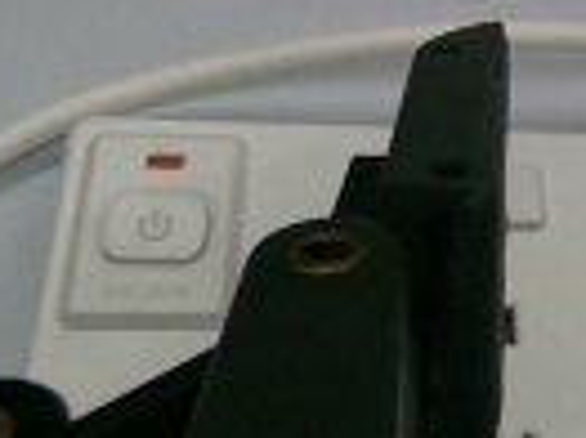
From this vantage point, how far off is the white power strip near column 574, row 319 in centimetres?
18.0
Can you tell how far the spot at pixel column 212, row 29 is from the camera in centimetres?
24.1
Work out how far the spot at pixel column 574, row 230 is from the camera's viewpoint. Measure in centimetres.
18.8
